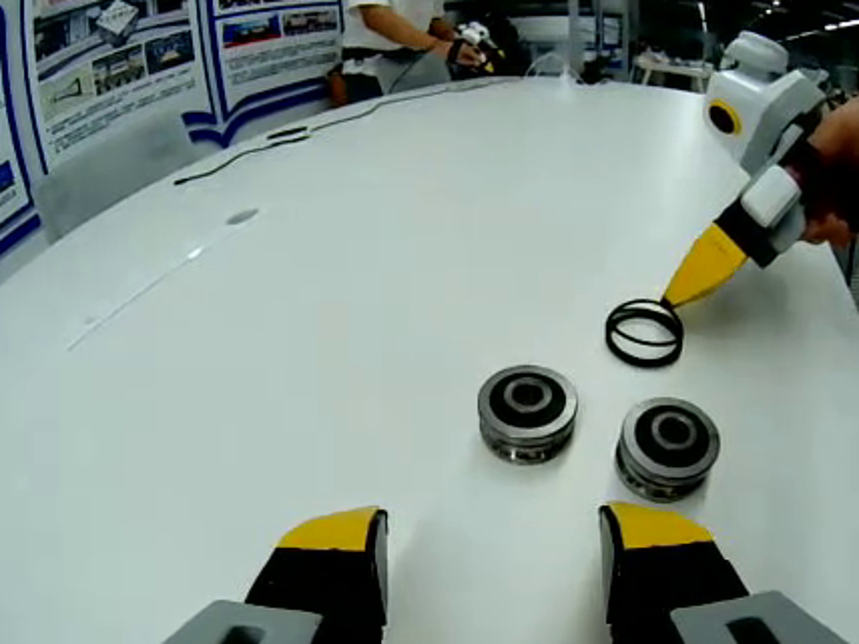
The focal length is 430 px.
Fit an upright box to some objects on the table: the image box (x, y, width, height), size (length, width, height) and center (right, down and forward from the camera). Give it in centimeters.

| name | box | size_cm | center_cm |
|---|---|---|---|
| metal bearing wheel | [478, 365, 100, 100] | [3.9, 3.6, 2.2] | [4.1, 4.1, 17.2] |

